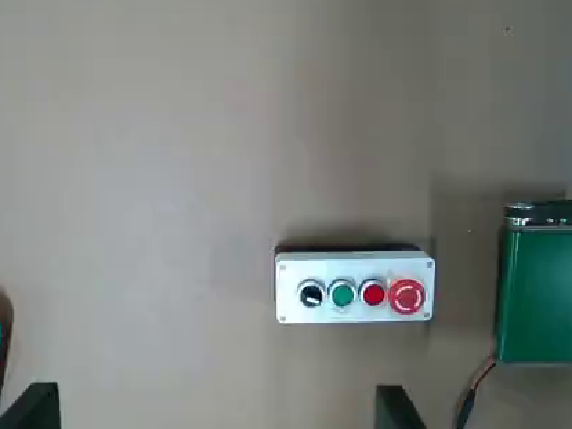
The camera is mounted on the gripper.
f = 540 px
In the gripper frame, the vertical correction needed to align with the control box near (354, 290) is 7.7 centimeters down.
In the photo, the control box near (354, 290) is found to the right of the gripper.
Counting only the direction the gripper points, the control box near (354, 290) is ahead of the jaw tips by 41.1 centimeters.
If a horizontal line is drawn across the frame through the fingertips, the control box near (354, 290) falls above it.
